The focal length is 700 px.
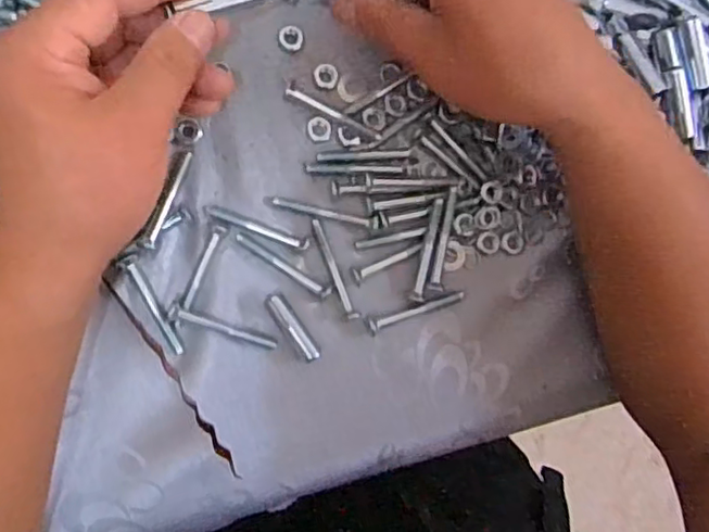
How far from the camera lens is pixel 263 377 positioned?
36.4cm

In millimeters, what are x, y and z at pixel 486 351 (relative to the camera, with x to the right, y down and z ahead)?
(73, 47, 381)

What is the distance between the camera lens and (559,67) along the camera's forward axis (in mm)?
299

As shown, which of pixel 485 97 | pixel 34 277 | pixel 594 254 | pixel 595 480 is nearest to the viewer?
pixel 34 277

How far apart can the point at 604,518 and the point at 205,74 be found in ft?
3.611

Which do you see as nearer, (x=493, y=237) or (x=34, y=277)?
(x=34, y=277)

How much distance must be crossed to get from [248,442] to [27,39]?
0.698ft

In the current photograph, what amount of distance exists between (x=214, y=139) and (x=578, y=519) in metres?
1.071

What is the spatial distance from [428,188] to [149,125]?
153 mm

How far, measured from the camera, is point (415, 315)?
1.225 feet

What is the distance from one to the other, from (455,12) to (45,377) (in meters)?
0.231

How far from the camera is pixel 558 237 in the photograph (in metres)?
0.387

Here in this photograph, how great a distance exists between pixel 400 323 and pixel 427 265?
0.034 meters

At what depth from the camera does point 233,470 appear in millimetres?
357

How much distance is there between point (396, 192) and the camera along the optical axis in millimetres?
374

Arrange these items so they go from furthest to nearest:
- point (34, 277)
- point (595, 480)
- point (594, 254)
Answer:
point (595, 480) > point (594, 254) > point (34, 277)

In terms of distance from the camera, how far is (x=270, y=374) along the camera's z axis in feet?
1.197

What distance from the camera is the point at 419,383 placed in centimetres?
37.5

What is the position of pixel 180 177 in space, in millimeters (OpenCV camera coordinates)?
(-89, -45, 357)

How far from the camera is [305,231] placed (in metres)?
0.366

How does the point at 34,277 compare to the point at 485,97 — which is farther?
the point at 485,97

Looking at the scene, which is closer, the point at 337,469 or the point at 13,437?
the point at 13,437

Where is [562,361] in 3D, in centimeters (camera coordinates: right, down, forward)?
(11.7, 5.3, 38.8)
